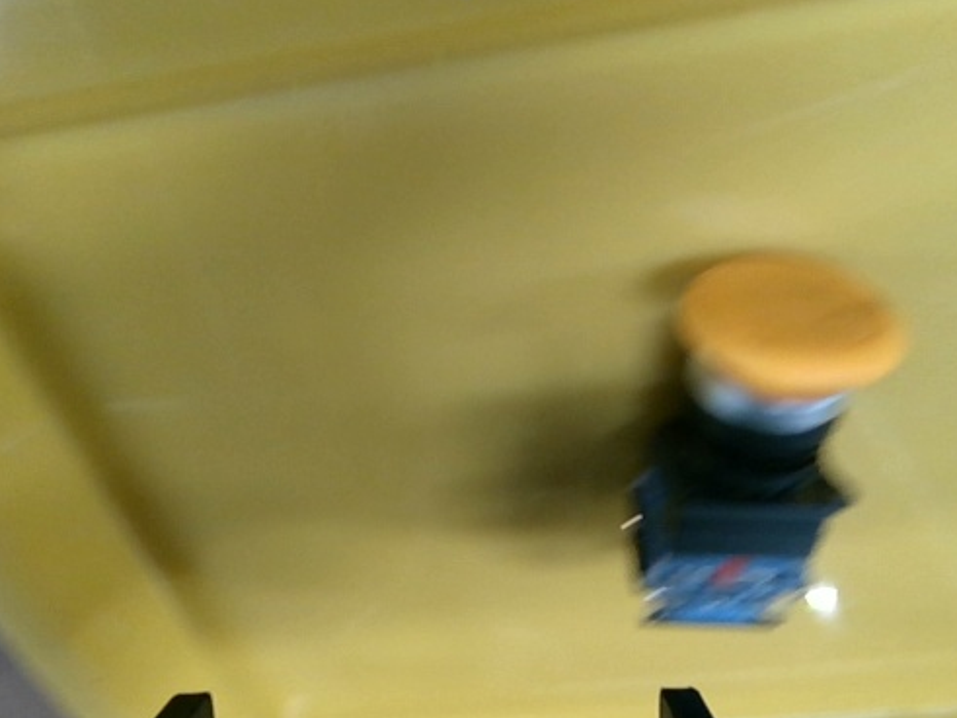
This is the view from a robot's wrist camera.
Operator: Tell me: does a rightward step of the gripper take it toward the orange-capped button at <763, 455>? Reply YES or NO.
Robot: YES.
Operator: Where is the yellow tray at <153, 348> relative to the orange-capped button at <763, 455> in the image, left or right?
Robot: left
